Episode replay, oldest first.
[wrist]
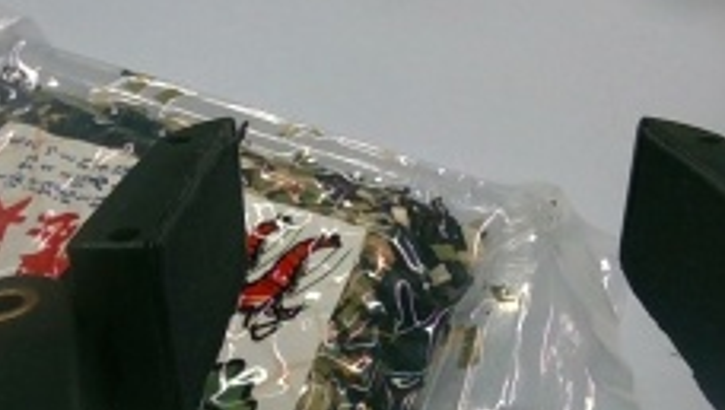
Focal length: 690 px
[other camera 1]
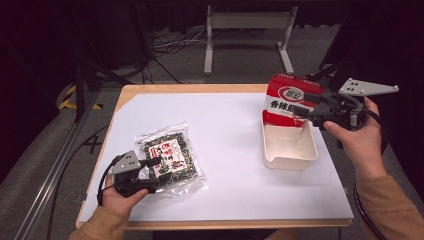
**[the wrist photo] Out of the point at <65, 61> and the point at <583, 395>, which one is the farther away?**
The point at <65, 61>.

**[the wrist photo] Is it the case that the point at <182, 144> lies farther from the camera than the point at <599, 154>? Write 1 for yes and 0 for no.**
0

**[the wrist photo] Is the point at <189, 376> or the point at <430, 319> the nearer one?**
The point at <189, 376>.

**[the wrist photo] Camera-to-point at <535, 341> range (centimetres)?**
~18.4 cm.

